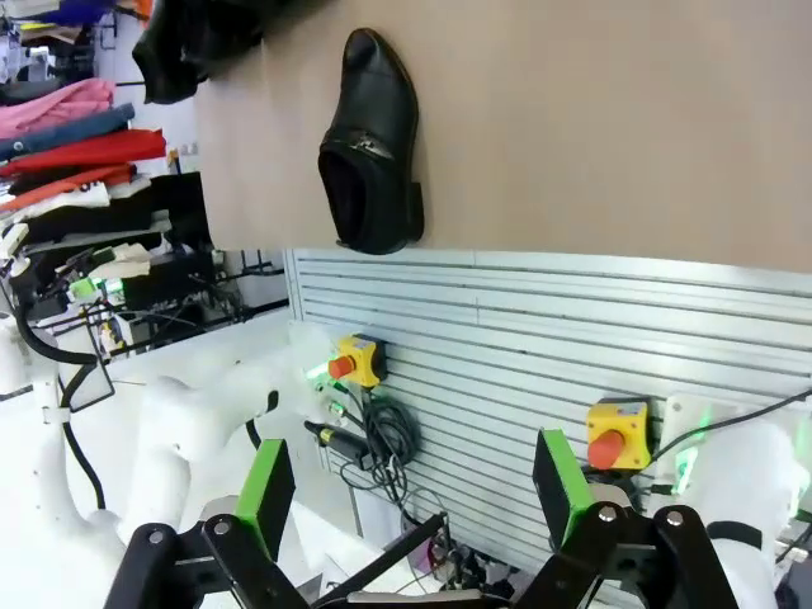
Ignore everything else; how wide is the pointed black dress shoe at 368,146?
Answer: about 10.0 centimeters
